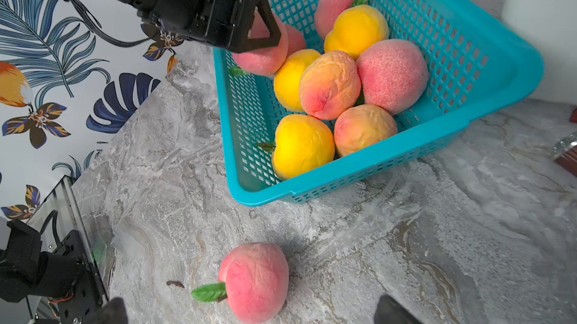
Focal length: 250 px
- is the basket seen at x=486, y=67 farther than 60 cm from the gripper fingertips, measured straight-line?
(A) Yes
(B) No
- B
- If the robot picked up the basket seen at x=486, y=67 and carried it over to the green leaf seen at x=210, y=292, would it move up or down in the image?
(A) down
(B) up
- A
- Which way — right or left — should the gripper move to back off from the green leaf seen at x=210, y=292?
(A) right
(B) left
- A
